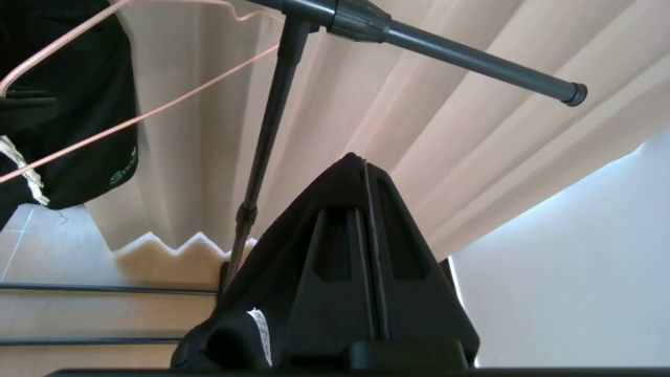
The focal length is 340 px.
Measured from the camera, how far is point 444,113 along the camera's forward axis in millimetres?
740

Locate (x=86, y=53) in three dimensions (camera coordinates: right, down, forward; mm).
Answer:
(-317, -171, 432)

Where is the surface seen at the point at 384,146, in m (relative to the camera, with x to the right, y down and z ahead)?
(0.130, -0.100, 0.842)

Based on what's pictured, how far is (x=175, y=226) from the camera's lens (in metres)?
1.110

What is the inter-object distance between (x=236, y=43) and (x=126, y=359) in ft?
3.372

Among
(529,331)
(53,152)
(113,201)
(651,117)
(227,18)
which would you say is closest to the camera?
(53,152)

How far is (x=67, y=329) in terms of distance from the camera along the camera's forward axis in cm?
103.3

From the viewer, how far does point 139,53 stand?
1.900 ft

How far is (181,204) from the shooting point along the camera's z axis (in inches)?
40.81

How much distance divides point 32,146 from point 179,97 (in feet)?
1.012

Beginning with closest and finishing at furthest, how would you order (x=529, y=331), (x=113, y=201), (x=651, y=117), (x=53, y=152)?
(x=53, y=152), (x=651, y=117), (x=113, y=201), (x=529, y=331)

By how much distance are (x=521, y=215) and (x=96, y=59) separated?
1.260 m

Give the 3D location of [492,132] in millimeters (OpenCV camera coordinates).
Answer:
(386, -130, 811)

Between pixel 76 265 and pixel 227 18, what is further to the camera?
pixel 76 265

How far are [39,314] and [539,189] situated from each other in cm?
160.2

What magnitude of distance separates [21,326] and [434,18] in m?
1.382

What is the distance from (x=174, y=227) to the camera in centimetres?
110.9

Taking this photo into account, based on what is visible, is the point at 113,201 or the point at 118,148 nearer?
the point at 118,148

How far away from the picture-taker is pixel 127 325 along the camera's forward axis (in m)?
1.090

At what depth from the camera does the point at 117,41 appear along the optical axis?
46.8cm

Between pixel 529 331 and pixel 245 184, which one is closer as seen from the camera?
pixel 245 184

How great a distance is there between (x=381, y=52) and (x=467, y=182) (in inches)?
22.01

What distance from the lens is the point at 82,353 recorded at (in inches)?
39.93
